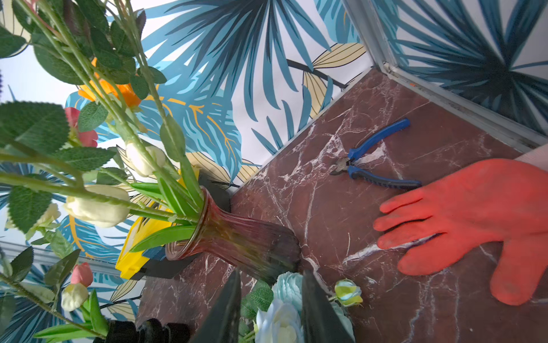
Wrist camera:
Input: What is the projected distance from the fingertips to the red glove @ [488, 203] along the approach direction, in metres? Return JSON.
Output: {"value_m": 0.12}
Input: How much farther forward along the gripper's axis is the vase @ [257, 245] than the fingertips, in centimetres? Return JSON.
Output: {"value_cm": 16}
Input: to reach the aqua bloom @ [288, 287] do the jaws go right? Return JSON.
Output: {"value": true}
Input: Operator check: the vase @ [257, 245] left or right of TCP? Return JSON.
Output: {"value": "left"}
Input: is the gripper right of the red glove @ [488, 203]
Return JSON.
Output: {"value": false}
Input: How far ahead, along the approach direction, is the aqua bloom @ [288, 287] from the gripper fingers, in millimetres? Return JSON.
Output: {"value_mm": 125}
